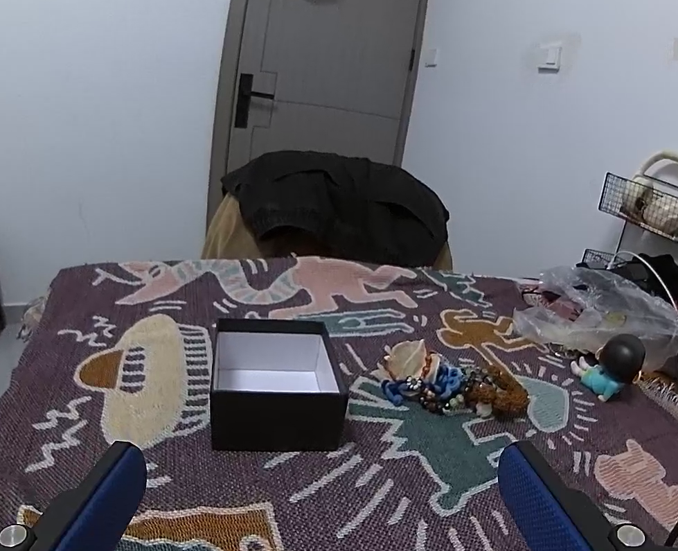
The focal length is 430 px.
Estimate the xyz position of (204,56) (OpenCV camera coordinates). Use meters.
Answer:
(-0.536, -0.916, 1.535)

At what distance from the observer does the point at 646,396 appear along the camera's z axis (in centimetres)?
47.7

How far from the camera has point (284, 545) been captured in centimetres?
23.7

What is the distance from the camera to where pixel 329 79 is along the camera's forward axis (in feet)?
5.749

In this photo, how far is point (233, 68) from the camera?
1591 mm

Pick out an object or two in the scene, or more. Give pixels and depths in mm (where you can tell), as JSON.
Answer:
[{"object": "patterned purple cloth", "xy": [316, 530], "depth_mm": 253}, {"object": "open black box", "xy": [275, 383]}, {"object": "black jacket", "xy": [336, 206], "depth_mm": 881}]

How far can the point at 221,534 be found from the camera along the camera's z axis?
23.5 centimetres

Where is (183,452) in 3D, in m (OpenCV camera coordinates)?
(-0.122, 0.137, 0.298)

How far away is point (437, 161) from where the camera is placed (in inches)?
69.26

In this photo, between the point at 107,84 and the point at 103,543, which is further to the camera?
the point at 107,84

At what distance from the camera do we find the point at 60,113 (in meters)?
1.387

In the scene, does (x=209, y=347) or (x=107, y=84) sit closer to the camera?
(x=209, y=347)

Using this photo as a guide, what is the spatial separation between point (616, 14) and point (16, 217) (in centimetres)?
230.9

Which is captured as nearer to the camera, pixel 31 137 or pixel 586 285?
pixel 586 285

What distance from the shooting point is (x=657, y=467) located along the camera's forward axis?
342 millimetres

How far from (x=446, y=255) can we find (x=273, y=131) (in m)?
1.136

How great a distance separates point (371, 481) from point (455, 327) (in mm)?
327

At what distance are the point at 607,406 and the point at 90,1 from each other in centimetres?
201.8
